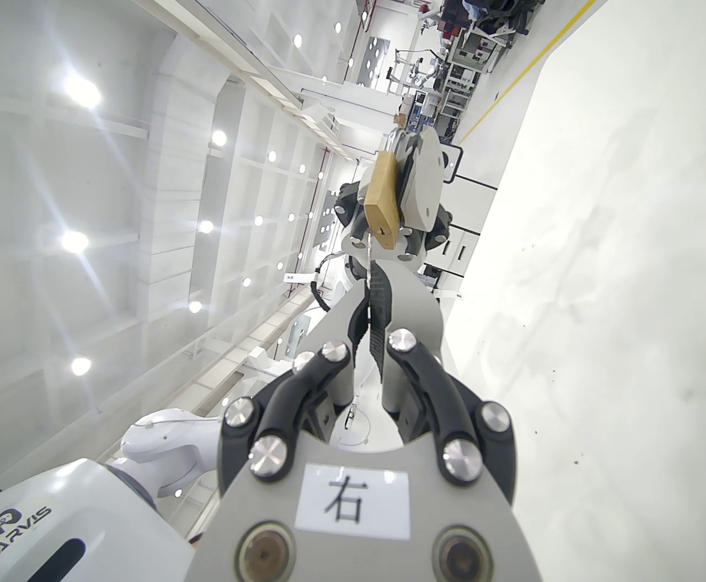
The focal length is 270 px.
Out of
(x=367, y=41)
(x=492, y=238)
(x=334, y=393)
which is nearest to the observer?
(x=334, y=393)

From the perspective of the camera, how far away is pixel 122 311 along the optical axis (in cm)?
366.8

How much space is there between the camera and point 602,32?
0.967 ft

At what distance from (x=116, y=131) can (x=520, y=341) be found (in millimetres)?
4121

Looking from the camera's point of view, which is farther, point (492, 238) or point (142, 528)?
point (492, 238)

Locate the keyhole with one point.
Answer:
(381,231)

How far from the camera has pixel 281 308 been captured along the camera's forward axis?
7.325 meters

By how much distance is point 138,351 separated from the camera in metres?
3.901

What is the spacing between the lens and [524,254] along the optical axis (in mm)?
377

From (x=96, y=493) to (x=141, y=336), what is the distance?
467.7cm

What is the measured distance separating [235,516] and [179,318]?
549.1cm

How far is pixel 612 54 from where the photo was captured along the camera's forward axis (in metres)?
0.274

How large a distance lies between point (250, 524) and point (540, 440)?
0.299m

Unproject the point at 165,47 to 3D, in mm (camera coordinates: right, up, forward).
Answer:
(-2263, 2679, 2854)

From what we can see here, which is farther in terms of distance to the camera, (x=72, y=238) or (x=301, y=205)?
(x=301, y=205)

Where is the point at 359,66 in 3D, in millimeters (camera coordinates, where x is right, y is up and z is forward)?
(74, 4976, 6172)

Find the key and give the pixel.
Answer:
(369, 273)

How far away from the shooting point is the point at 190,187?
3.837 metres

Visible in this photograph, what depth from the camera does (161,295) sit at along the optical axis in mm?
3922
